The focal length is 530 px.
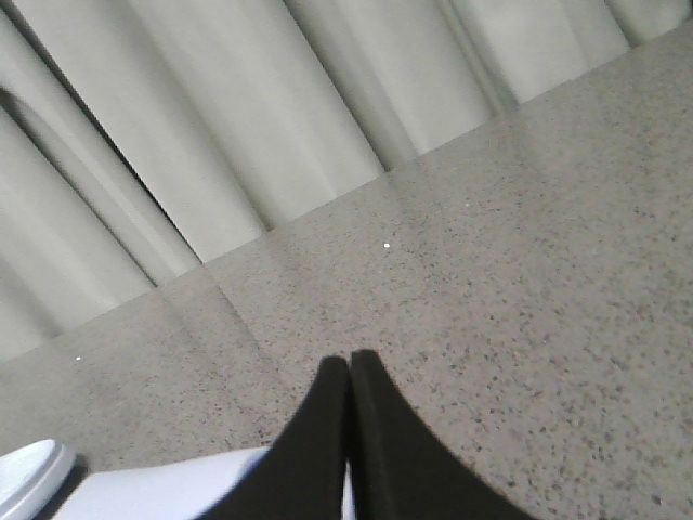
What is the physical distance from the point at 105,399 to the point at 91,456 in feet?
0.27

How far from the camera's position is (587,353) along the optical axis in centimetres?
23.1

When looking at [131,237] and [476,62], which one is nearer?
[476,62]

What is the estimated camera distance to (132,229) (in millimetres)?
674

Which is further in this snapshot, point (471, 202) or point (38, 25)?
point (38, 25)

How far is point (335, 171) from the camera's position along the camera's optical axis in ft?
2.06

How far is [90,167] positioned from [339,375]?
0.62 m

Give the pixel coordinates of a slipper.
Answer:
[162,490]

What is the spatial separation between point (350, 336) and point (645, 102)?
0.993 feet

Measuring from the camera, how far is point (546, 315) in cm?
26.5

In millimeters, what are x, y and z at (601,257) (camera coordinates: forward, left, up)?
(284, -133, -4)

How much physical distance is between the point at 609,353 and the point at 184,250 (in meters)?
0.56

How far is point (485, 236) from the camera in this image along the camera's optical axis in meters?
0.37

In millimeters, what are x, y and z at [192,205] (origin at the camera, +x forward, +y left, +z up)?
(644, 192, 53)

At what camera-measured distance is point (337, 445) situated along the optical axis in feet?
0.26

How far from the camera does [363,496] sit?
7.7 centimetres

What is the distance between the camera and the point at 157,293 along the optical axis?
67.6 cm

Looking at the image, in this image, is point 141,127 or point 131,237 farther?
point 131,237
